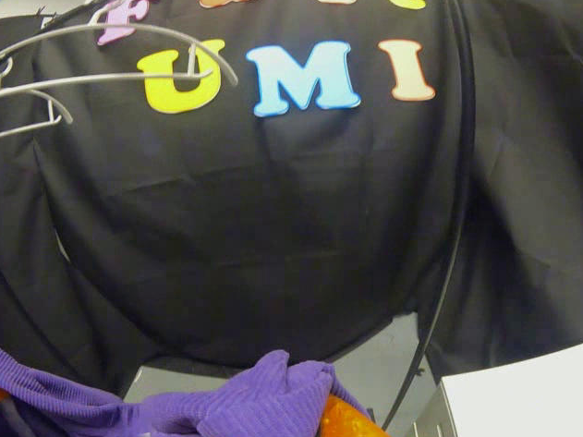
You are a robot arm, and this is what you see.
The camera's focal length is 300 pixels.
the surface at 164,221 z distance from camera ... 100.7 cm
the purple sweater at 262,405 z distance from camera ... 9.2 cm
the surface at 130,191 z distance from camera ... 98.2 cm
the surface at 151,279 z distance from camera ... 103.7 cm
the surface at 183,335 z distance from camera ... 109.0 cm
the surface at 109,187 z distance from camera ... 97.2 cm
